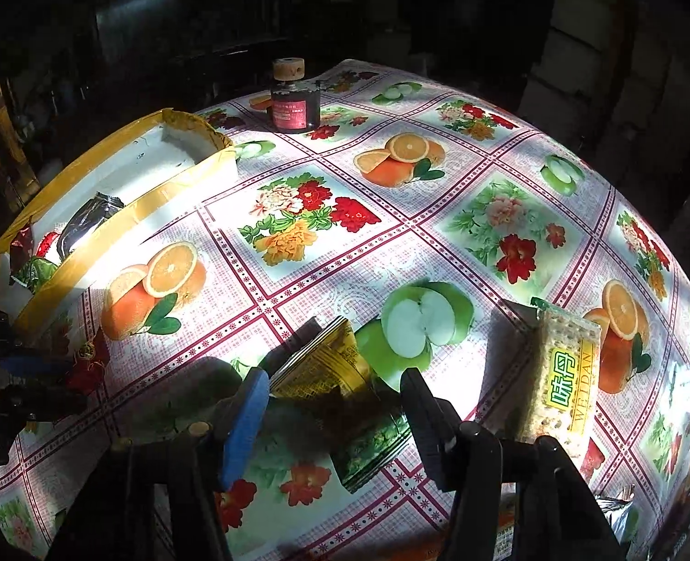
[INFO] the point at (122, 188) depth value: 23.1 cm.
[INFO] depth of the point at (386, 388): 11.4 cm.
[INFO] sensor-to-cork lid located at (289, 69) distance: 23.4 cm.
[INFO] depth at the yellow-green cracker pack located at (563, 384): 11.3 cm.
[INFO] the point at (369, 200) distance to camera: 22.2 cm.
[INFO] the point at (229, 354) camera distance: 14.0 cm.
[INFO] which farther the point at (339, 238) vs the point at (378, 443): The point at (339, 238).
